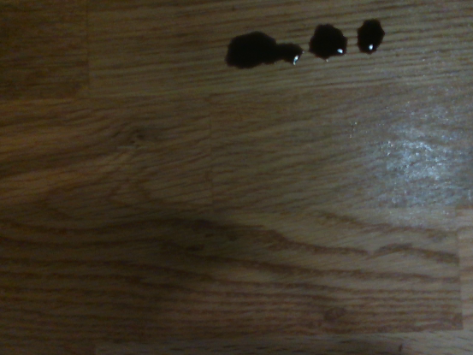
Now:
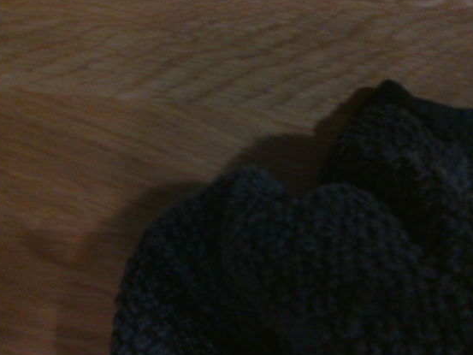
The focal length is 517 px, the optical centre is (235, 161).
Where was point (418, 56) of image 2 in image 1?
out of view
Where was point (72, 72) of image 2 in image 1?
out of view
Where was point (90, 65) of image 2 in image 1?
out of view
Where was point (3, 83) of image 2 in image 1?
out of view
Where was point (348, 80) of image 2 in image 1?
out of view
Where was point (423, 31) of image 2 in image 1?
out of view
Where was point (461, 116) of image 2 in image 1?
out of view
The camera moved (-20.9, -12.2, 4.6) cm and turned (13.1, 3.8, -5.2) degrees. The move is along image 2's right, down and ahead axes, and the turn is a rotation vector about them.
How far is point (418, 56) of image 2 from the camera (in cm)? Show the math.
Same point in image 1: out of view, so can't triangulate
Estimated depth ≈ 20.7 cm
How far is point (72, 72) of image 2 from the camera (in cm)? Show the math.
Same point in image 1: out of view, so can't triangulate
Estimated depth ≈ 19.2 cm
